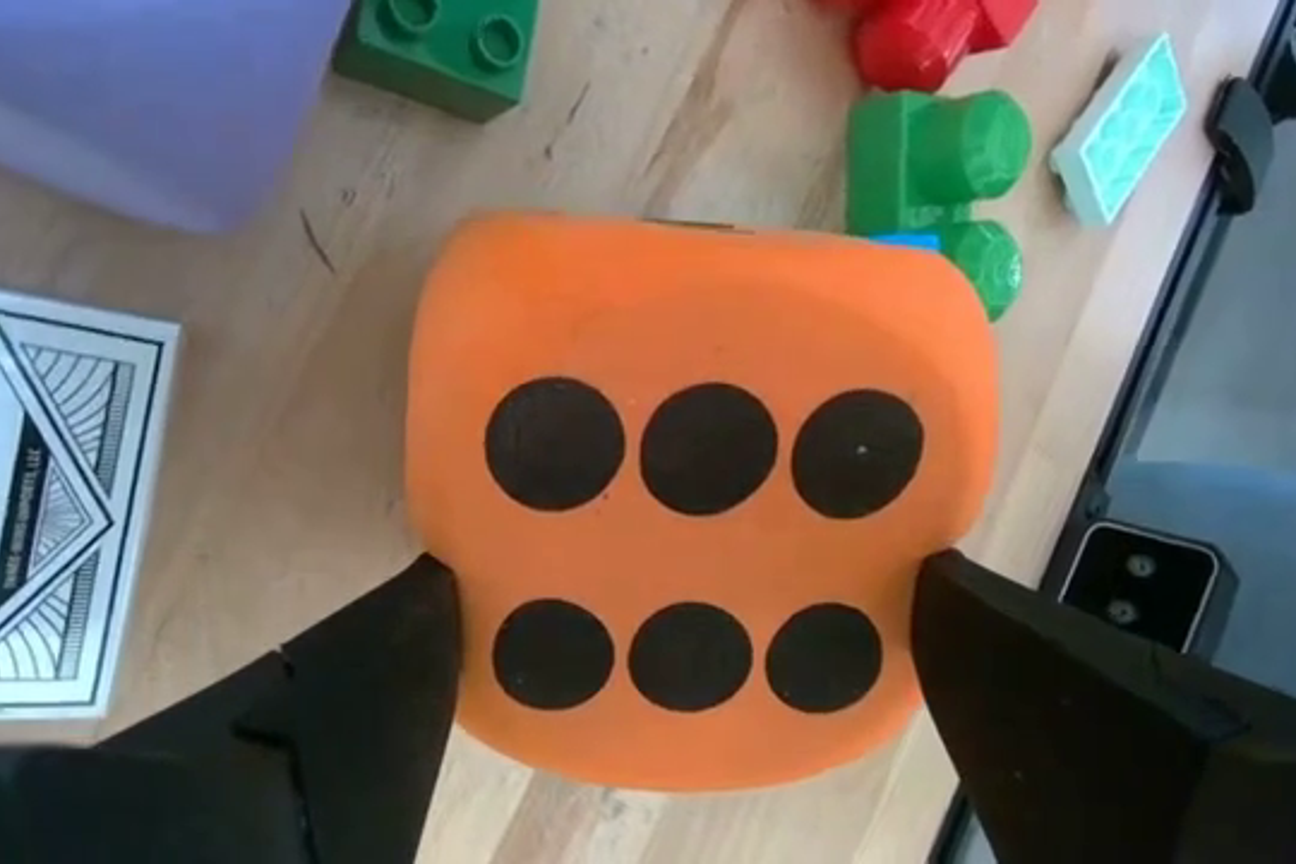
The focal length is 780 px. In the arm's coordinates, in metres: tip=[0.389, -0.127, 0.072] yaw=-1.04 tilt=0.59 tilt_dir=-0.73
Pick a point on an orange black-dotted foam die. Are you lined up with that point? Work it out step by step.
Orange black-dotted foam die: pixel (704, 394)
Spot straight below the gripper: (678, 575)
Offset right in the picture ≈ -0.005 m (measured in the arm's xy plane; from this camera angle, the point appears right of the landing spot)
Offset up in the picture ≈ 0.027 m
Picture right, in the arm's axes = (cos(yaw), sin(yaw)) = (cos(-1.04), sin(-1.04)) = (0.506, -0.862)
Picture up, in the arm's axes = (-sin(yaw), cos(yaw)) = (0.862, 0.506)
Move = offset right × picture right + offset up × picture up = -0.005 × (0.506, -0.862) + 0.027 × (0.862, 0.506) = (0.021, 0.018) m
Goal = tip + move = (0.389, -0.127) + (0.021, 0.018) = (0.410, -0.109) m
Length of the move = √(0.021² + 0.018²) = 0.028 m
Lined up (within 0.02 m)? 0.028 ≥ 0.02, so no
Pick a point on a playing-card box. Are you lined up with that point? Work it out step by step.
Playing-card box: pixel (1, 387)
Spot straight below the gripper: (678, 575)
Offset right in the picture ≈ -0.078 m
Offset up in the picture ≈ 0.026 m
Picture right, in the arm's axes = (cos(yaw), sin(yaw)) = (cos(-1.04), sin(-1.04)) = (0.506, -0.862)
Picture up, in the arm's axes = (-sin(yaw), cos(yaw)) = (0.862, 0.506)
Move = offset right × picture right + offset up × picture up = -0.078 × (0.506, -0.862) + 0.026 × (0.862, 0.506) = (-0.017, 0.080) m
Goal = tip + move = (0.389, -0.127) + (-0.017, 0.080) = (0.372, -0.047) m
Length of the move = √((-0.017)² + 0.080²) = 0.082 m
Lined up (within 0.02 m)? 0.082 ≥ 0.02, so no
